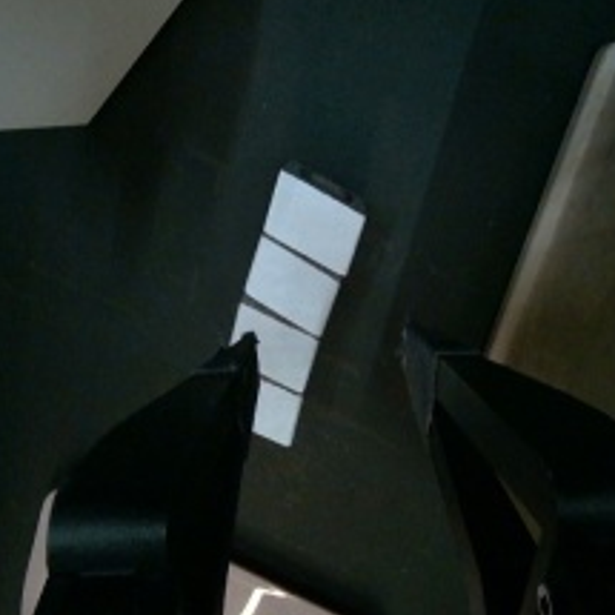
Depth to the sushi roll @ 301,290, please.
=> 7.7 inches
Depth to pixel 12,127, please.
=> 6.7 inches
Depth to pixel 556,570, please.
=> 2.9 inches
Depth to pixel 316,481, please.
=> 10.2 inches
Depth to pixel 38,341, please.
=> 10.2 inches
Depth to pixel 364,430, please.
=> 9.8 inches
